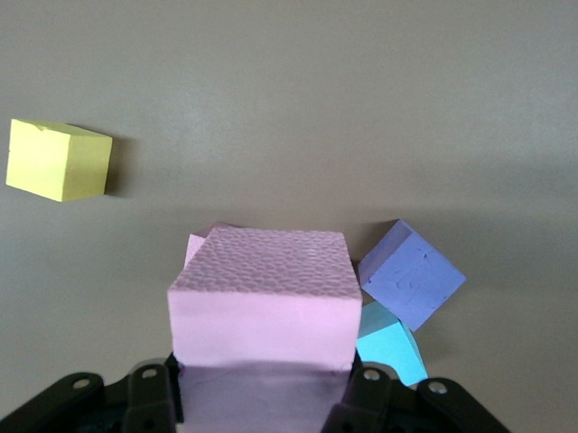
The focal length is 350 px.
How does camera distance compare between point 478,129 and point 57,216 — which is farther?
point 57,216

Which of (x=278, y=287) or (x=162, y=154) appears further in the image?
(x=162, y=154)

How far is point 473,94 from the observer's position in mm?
299

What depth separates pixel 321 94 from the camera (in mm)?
319

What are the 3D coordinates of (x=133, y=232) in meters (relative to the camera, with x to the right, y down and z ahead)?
(-0.172, 0.013, 0.378)

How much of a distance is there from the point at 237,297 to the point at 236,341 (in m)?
0.02

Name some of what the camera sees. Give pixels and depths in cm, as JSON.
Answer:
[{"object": "purple block", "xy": [411, 275], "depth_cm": 28.0}, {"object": "yellow block", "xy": [59, 161], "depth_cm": 31.1}, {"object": "light blue block", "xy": [390, 353], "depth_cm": 29.8}]

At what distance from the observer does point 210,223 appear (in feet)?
1.19

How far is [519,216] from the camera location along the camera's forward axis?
0.31 metres

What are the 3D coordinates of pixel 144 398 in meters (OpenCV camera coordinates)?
(-0.041, 0.050, 0.097)

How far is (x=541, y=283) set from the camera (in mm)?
322

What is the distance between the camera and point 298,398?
0.382 ft

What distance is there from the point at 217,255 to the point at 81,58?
0.33 metres

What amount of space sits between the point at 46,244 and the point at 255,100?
293 millimetres

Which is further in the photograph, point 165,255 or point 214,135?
point 165,255

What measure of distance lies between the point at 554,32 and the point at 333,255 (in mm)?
296

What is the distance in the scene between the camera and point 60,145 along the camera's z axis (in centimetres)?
30.7

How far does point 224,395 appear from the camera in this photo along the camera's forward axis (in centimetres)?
11.7
